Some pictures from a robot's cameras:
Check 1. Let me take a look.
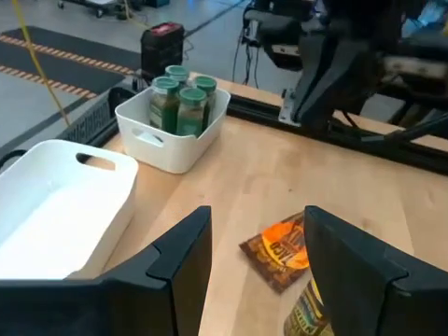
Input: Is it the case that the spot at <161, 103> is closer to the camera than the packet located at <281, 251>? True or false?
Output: False
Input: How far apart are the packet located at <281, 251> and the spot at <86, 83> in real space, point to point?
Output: Approximately 2.51 m
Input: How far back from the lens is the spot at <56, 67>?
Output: Approximately 2.62 m
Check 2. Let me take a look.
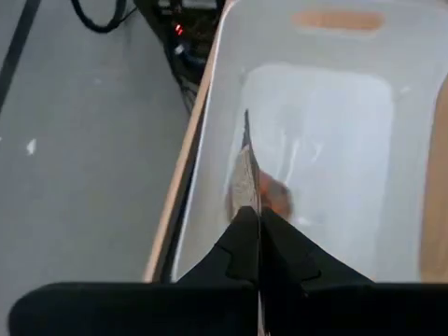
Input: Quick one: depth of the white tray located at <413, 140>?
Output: Approximately 0.21 m
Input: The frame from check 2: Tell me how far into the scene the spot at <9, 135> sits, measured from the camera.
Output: Approximately 1.25 m
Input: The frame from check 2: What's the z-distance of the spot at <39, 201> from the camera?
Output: Approximately 1.19 m
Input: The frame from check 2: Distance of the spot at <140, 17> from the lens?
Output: Approximately 1.22 m
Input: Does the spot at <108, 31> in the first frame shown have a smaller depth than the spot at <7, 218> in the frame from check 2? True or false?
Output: False
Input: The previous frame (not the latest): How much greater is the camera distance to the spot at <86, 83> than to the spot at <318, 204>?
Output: Approximately 1.97 m
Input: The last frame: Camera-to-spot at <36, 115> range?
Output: Approximately 1.24 m
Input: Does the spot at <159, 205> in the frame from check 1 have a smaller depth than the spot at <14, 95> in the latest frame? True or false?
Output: True
